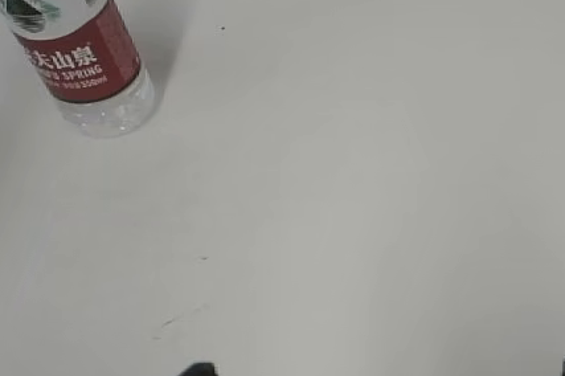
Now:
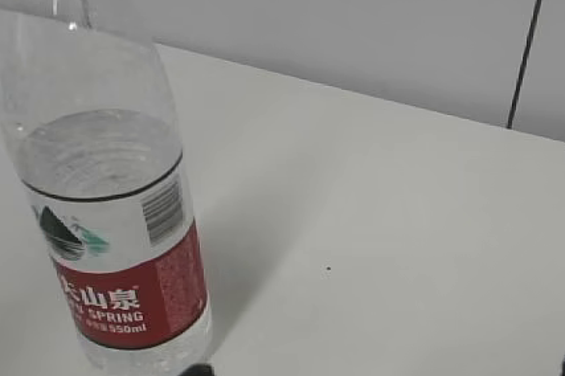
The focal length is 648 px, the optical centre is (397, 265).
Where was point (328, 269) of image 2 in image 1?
[223, 28]
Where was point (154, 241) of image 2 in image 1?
[89, 3]
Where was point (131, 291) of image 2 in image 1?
[87, 48]
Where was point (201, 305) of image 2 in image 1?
[138, 60]
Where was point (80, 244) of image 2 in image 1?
[40, 15]
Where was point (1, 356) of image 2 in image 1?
[7, 146]
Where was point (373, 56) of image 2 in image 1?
out of view
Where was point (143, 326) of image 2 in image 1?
[104, 77]
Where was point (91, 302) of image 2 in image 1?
[62, 65]
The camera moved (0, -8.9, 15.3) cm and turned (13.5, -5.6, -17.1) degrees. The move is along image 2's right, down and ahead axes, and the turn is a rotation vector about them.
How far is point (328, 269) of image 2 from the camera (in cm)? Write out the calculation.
In image 1: (223, 28)
Lens distortion: small
Corrected for the turn = (223, 28) rotated by (-13.5, 5.6, 17.1) degrees = (346, 163)
Disparity in y = 163 - 269 = -106 px
Pixels from centre = 163 - 265 = -102 px
Depth = (focal length * move down - pixels from centre * move ahead) / disparity = (648 * (-8.9) - (-102) * 15.3) / (-106) = (-5767.2 - (-1560.6)) / (-106) = -4206.6 / (-106) = 39.7 cm
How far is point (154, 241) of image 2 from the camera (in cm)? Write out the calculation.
In image 1: (89, 3)
Lens distortion: small
Corrected for the turn = (89, 3) rotated by (-13.5, 5.6, 17.1) degrees = (241, 112)
Disparity in y = 112 - 241 = -129 px
Pixels from centre = 112 - 265 = -153 px
Depth = (focal length * move down - pixels from centre * move ahead) / disparity = (648 * (-8.9) - (-153) * 15.3) / (-129) = (-5767.2 - (-2340.9)) / (-129) = -3426.3 / (-129) = 26.6 cm
